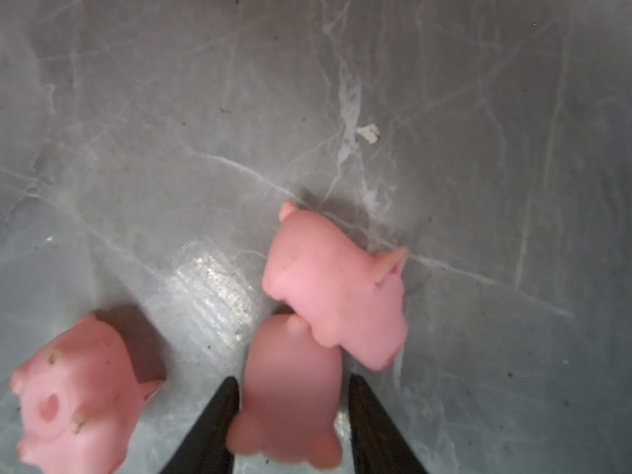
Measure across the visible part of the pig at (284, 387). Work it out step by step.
True size ≈ 2.9 cm
Opposite edges: (243, 379), (339, 398)
Size in pixels = √((339 - 243)² + (398 - 379)²) = 98 px
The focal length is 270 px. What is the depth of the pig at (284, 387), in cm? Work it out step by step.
Depth = focal length × true size / size in pixels = 270 × 2.9 / 98 = 8.0 cm
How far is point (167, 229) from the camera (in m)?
0.10
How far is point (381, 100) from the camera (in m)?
0.09
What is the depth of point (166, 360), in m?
0.11
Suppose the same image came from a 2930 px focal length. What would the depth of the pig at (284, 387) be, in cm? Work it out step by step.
Depth = focal length × true size / size in pixels = 2930 × 2.9 / 98 = 86.7 cm
